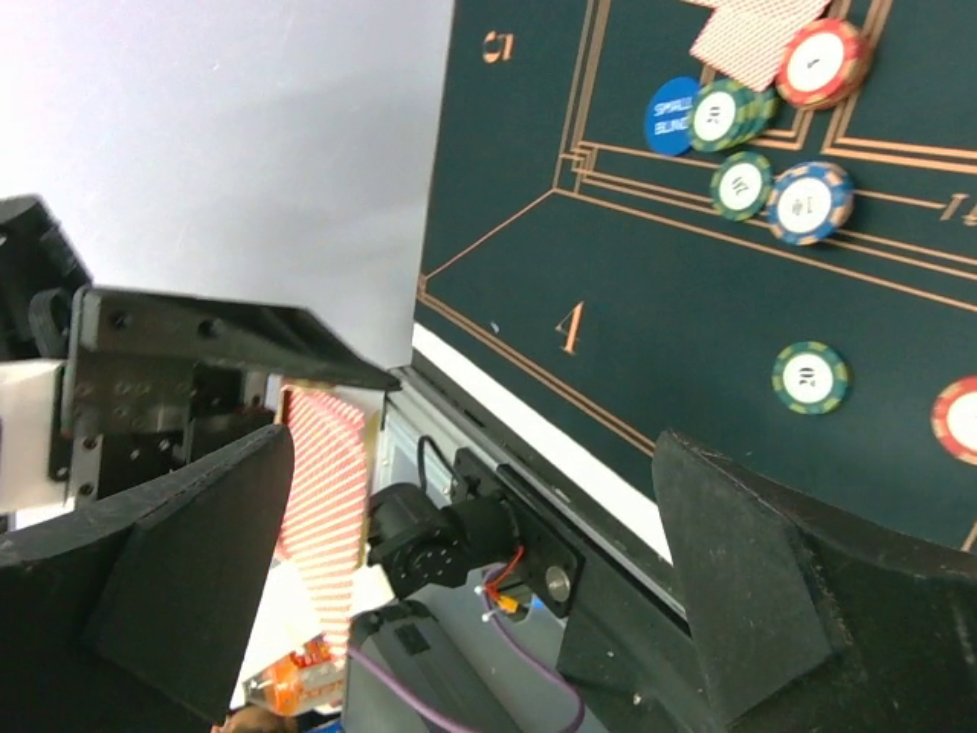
1. Sweeping a ruler's edge bottom-to-top across the picture, which object does it meet first, the blue button at (666, 115) or the green chip at (809, 377)?
the green chip
2. If a hook dragged the green chip at (809, 377) horizontally until it lined up with the picture's centre, would it move left or right?
left
